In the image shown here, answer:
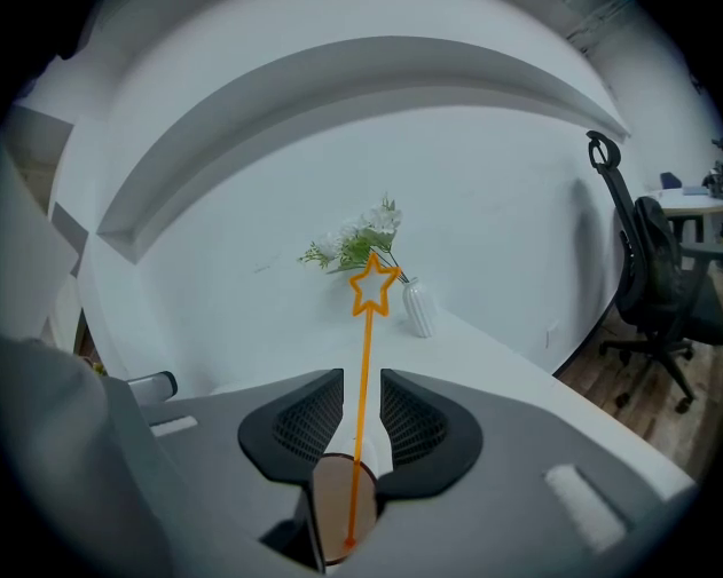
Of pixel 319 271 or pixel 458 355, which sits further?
pixel 319 271

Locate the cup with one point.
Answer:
[338, 513]

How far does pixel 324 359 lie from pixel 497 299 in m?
0.55

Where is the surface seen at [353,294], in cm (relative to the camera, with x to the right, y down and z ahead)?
(-2.0, 1.4, 43.1)

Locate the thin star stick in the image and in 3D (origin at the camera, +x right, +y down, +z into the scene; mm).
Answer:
(371, 286), at (26, -6, 429)

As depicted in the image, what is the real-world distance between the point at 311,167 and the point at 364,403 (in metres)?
0.52

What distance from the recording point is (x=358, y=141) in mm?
365

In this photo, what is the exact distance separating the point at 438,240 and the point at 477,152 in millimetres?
324

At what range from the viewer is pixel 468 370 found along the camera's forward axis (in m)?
0.22

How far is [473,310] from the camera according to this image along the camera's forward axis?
1.498 ft

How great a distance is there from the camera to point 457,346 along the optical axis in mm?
282

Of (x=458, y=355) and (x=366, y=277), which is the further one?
(x=366, y=277)

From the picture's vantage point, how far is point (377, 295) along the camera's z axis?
1.420 feet

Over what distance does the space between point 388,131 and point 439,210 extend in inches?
10.08

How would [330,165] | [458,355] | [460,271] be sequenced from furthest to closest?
[460,271]
[330,165]
[458,355]

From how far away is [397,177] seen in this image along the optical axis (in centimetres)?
38.7

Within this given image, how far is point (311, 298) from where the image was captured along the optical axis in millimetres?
427

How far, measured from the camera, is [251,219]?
384 millimetres

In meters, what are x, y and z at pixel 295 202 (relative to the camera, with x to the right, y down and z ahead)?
(-0.164, -0.215, 0.385)
